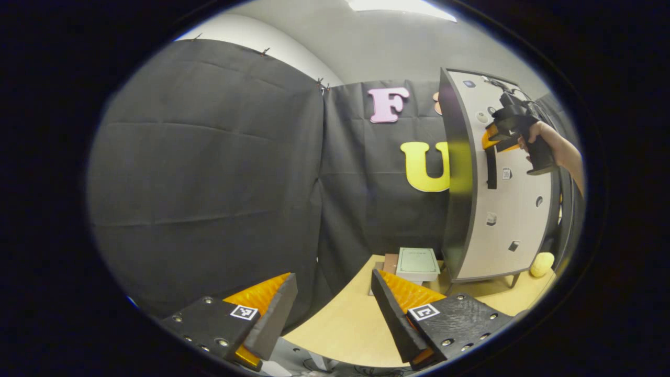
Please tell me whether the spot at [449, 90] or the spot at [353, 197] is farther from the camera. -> The spot at [353, 197], it's more distant.
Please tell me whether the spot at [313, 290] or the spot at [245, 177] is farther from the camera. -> The spot at [313, 290], it's more distant.
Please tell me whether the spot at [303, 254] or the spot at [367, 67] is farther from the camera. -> The spot at [367, 67], it's more distant.
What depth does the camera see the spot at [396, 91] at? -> That's 95.6 cm.
